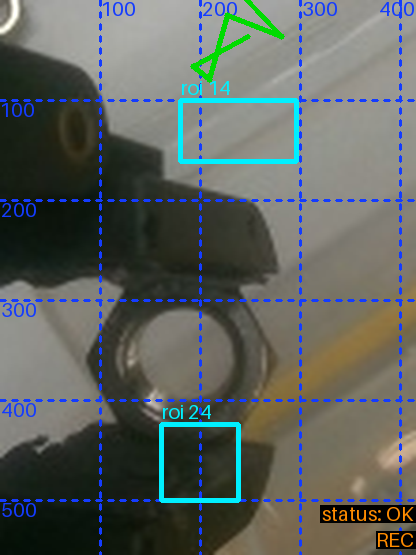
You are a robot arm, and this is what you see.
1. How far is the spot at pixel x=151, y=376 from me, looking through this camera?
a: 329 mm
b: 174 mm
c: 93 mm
c
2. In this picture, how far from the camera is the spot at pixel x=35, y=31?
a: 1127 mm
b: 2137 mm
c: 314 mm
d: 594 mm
c
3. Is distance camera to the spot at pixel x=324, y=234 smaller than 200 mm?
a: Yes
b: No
b
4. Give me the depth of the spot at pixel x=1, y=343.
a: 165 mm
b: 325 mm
b
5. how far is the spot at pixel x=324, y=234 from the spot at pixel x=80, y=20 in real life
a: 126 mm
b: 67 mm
a
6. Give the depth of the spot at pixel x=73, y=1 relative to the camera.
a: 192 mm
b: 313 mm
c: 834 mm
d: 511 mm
b
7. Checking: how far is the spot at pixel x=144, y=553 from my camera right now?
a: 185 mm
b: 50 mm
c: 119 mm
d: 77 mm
d
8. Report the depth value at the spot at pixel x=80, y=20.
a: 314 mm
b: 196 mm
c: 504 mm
a
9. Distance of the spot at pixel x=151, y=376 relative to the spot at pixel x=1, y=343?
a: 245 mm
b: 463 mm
a
